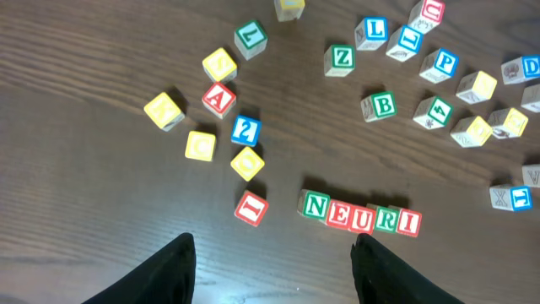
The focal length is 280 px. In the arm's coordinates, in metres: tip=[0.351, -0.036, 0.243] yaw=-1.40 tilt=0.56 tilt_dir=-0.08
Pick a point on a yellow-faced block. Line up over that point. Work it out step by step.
Yellow-faced block: pixel (246, 164)
Where the gripper would land: (240, 198)
Gap right in the image ≈ 0.007 m
Gap up in the image ≈ 0.038 m
Image right, in the arm's axes = (cos(yaw), sin(yaw)) = (cos(-1.40), sin(-1.40)) = (0.170, -0.985)
Image up, in the arm's axes = (-sin(yaw), cos(yaw)) = (0.985, 0.170)
Move = gap right × image right + gap up × image up = 0.007 × (0.170, -0.985) + 0.038 × (0.985, 0.170) = (0.039, 0.000) m
Goal = tip + move = (0.351, -0.036) + (0.039, 0.000) = (0.390, -0.036) m
Distance to move = √(0.039² + 0.000²) = 0.039 m
Lined up before moving (within 0.02 m)? 0.039 ≥ 0.02, so no
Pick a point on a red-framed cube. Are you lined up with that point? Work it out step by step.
Red-framed cube: pixel (251, 207)
Where the gripper would land: (240, 198)
Gap right in the image ≈ 0.013 m
Gap up in the image ≈ -0.010 m
Image right, in the arm's axes = (cos(yaw), sin(yaw)) = (cos(-1.40), sin(-1.40)) = (0.170, -0.985)
Image up, in the arm's axes = (-sin(yaw), cos(yaw)) = (0.985, 0.170)
Move = gap right × image right + gap up × image up = 0.013 × (0.170, -0.985) + (-0.010) × (0.985, 0.170) = (-0.008, -0.015) m
Goal = tip + move = (0.351, -0.036) + (-0.008, -0.015) = (0.343, -0.051) m
Distance to move = √((-0.008)² + (-0.015)²) = 0.017 m
Lined up (within 0.02 m)? 0.017 < 0.02, so yes
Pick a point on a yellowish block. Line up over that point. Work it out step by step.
Yellowish block: pixel (220, 67)
Where the gripper would land: (240, 198)
Gap right in the image ≈ -0.026 m
Gap up in the image ≈ 0.151 m
Image right, in the arm's axes = (cos(yaw), sin(yaw)) = (cos(-1.40), sin(-1.40)) = (0.170, -0.985)
Image up, in the arm's axes = (-sin(yaw), cos(yaw)) = (0.985, 0.170)
Move = gap right × image right + gap up × image up = -0.026 × (0.170, -0.985) + 0.151 × (0.985, 0.170) = (0.144, 0.051) m
Goal = tip + move = (0.351, -0.036) + (0.144, 0.051) = (0.495, 0.015) m
Distance to move = √(0.144² + 0.051²) = 0.153 m
Lined up before moving (within 0.02 m)? 0.153 ≥ 0.02, so no
